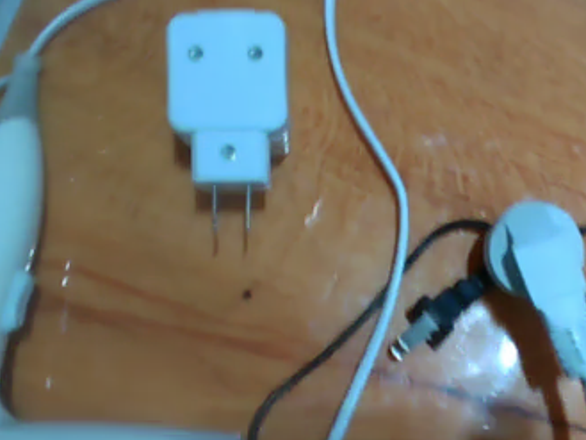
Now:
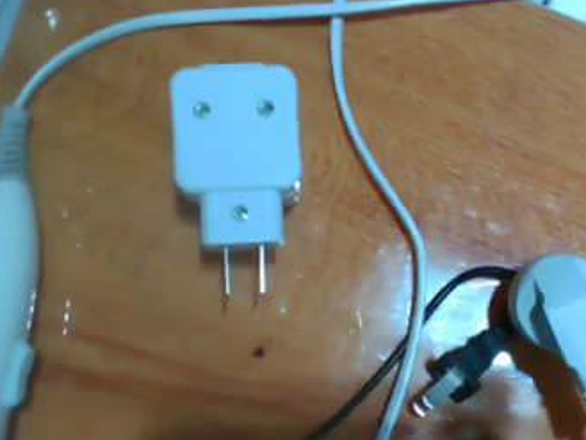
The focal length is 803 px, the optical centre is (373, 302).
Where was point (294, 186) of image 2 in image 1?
[282, 131]
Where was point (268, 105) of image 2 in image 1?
[257, 51]
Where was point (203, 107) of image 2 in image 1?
[197, 51]
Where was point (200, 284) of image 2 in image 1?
[194, 228]
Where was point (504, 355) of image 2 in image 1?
[481, 304]
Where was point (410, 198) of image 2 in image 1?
[396, 152]
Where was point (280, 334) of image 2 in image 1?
[268, 278]
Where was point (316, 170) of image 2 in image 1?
[307, 123]
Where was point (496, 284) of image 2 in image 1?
[475, 237]
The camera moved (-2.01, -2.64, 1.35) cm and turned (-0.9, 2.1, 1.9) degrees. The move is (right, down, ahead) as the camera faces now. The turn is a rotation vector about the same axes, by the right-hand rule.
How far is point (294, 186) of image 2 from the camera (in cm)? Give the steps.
In image 1: (282, 131)
Lens distortion: small
Without the rotation = (282, 131) rotated by (0.9, -2.1, -1.9) degrees = (246, 121)
Disparity in y = 121 - 186 = -65 px
Pixels from centre = 121 - 302 = -181 px
Depth = (focal length * move down - pixels from centre * move ahead) / disparity = (803 * (-2.64) - (-181) * 1.35) / (-65) = (-2119.92 - (-244.35)) / (-65) = -1875.57 / (-65) = 28.9 cm
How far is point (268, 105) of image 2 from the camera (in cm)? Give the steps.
In image 1: (257, 51)
Lens distortion: small
Without the rotation = (257, 51) rotated by (0.9, -2.1, -1.9) degrees = (218, 40)
Disparity in y = 40 - 105 = -65 px
Pixels from centre = 40 - 302 = -262 px
Depth = (focal length * move down - pixels from centre * move ahead) / disparity = (803 * (-2.64) - (-262) * 1.35) / (-65) = (-2119.92 - (-353.7)) / (-65) = -1766.22 / (-65) = 27.2 cm
